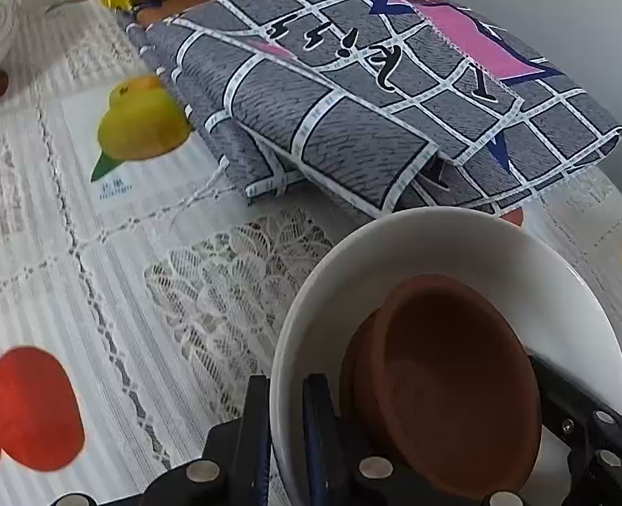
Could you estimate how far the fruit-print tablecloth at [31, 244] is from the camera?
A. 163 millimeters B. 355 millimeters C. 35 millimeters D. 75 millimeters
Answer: A
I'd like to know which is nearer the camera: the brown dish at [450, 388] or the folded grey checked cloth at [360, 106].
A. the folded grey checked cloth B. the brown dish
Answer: B
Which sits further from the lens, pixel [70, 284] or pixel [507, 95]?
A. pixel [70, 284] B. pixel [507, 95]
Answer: B
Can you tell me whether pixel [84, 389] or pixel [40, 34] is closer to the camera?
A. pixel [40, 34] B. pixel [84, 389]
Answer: B
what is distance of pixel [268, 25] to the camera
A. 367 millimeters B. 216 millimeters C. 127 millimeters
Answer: B
